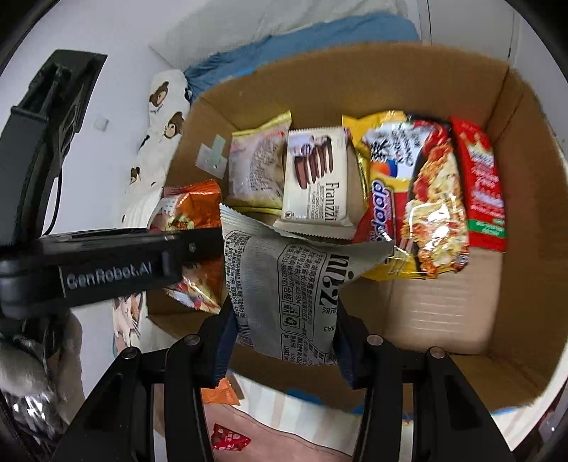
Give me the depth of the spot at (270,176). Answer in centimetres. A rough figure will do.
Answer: 22cm
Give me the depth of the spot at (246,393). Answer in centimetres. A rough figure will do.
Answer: 25cm
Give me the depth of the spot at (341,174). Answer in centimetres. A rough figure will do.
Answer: 19cm
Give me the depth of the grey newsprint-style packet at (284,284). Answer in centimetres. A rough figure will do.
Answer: 8cm
